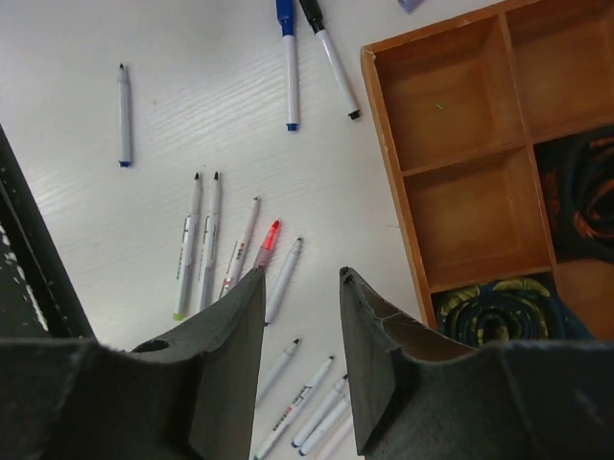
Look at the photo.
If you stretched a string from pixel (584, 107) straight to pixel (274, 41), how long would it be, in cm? 23.7 centimeters
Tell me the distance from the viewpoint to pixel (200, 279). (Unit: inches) 12.8 inches
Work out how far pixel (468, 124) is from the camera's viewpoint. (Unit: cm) 28.2 centimeters
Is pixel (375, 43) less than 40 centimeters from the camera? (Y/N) Y
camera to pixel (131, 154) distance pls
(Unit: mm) 329 millimeters
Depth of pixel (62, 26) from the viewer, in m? 0.322 meters
